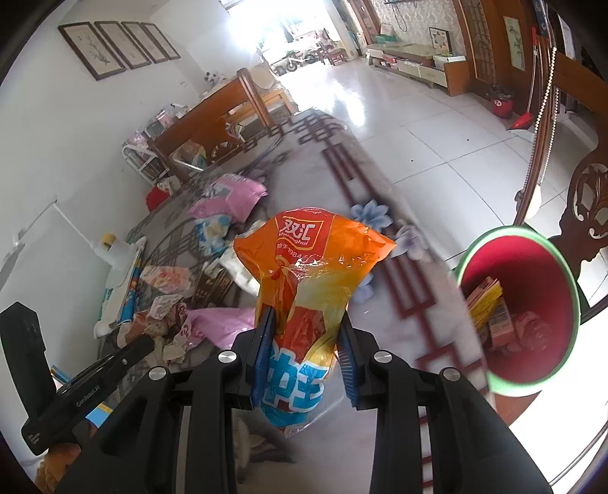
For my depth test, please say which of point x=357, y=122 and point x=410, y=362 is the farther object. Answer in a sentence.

I think point x=357, y=122.

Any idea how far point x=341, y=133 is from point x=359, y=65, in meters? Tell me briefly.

Looks like 4.009 m.

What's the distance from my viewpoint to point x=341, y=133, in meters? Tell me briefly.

Around 0.439 m.

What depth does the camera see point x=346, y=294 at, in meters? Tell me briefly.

Looks like 0.108 m.

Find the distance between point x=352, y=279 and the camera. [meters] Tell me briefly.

Depth: 0.115 m.

